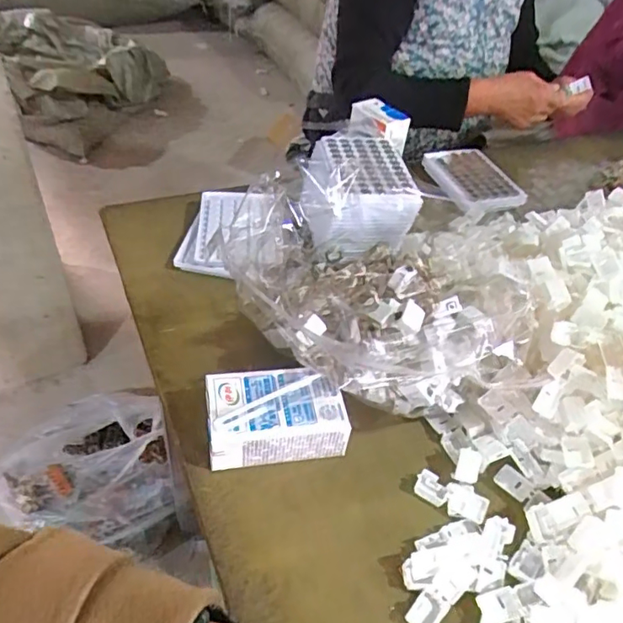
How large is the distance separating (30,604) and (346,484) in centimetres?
24.5

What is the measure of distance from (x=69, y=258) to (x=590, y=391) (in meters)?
1.446

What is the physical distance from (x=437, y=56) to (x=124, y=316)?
0.928 m

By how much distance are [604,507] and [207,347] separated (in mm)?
343

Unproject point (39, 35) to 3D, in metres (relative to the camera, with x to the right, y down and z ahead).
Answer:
(-0.727, -0.736, 1.469)

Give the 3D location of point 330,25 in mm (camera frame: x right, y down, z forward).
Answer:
(32, -484, 933)

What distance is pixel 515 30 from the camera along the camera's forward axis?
949 millimetres

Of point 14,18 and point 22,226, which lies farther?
point 14,18

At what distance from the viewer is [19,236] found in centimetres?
98.8

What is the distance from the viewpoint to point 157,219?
2.044 feet

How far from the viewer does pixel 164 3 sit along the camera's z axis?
5.621ft

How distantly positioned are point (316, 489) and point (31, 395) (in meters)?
1.040

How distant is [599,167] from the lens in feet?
2.664

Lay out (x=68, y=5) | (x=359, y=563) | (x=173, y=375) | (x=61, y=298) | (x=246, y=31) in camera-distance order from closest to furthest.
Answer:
(x=359, y=563) < (x=173, y=375) < (x=61, y=298) < (x=68, y=5) < (x=246, y=31)

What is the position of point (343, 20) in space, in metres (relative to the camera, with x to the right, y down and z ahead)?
(0.053, -0.474, 0.898)

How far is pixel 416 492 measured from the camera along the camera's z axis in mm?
428

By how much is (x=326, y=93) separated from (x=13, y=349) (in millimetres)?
807

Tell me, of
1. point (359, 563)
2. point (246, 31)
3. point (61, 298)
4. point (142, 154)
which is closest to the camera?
point (359, 563)

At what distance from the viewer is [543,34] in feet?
6.031

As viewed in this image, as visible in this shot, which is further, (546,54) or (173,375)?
(546,54)

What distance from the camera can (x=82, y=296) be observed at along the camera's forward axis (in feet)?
4.728

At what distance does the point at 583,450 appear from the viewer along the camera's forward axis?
410mm
